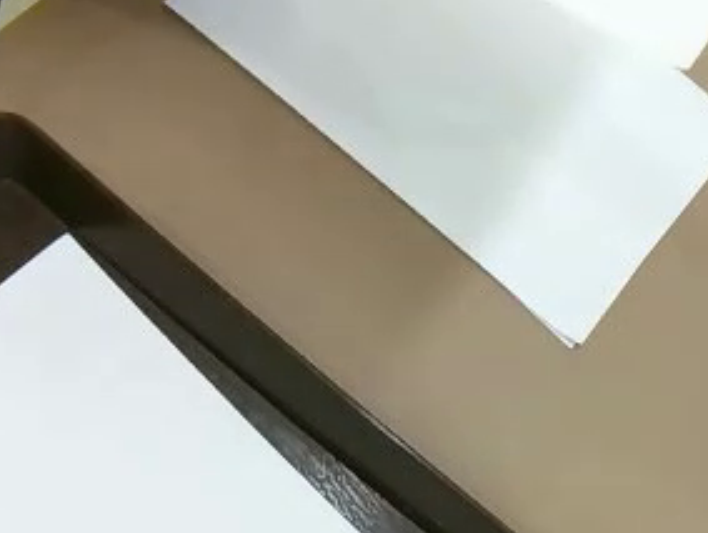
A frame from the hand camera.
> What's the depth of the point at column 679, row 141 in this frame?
21.1 in
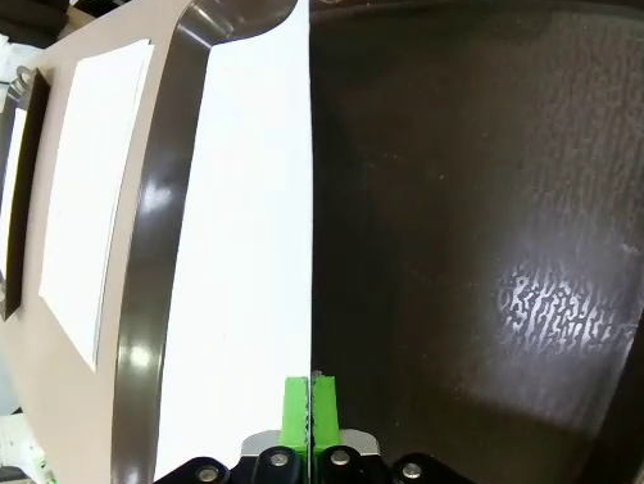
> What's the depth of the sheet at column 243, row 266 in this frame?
9.1 in
